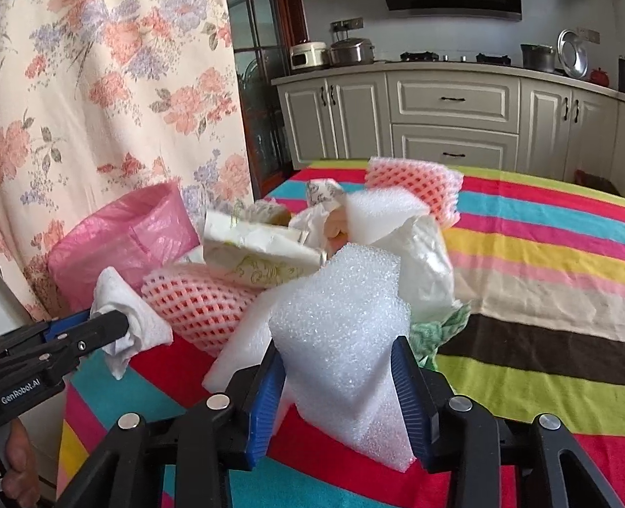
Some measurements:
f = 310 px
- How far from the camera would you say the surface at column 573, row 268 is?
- 22.6 centimetres
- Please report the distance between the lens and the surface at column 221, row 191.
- 71.8 centimetres
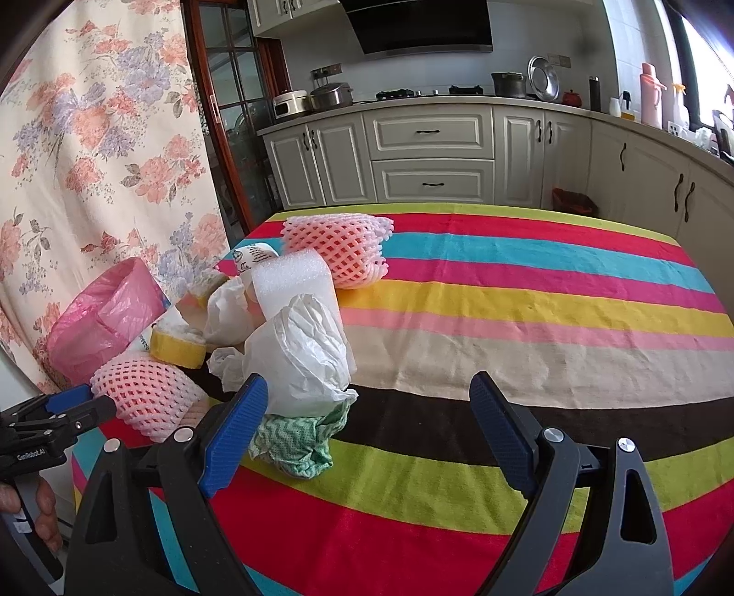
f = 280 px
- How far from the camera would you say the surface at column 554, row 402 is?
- 15.9 centimetres
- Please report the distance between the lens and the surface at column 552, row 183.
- 126.5 centimetres
